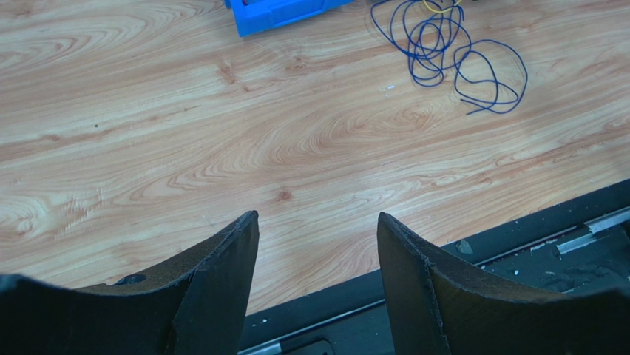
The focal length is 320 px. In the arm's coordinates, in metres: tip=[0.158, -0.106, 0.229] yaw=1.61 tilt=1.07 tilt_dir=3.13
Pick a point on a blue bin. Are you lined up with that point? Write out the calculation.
Blue bin: pixel (263, 15)
Going straight down, the gripper lands at: (300, 232)
Error right in the picture ≈ -0.051 m
Error up in the picture ≈ 0.241 m
Picture right, in the arm's axes = (cos(yaw), sin(yaw)) = (cos(1.61), sin(1.61)) = (-0.039, 0.999)
Picture up, in the arm's axes = (-sin(yaw), cos(yaw)) = (-0.999, -0.039)
Move = error right * picture right + error up * picture up = -0.051 * (-0.039, 0.999) + 0.241 * (-0.999, -0.039) = (-0.239, -0.060) m
Goal = tip + move = (0.158, -0.106) + (-0.239, -0.060) = (-0.081, -0.166) m
Length of the move = sqrt((-0.239)^2 + (-0.060)^2) = 0.246 m
Lined up (within 0.02 m)? 0.246 >= 0.02, so no
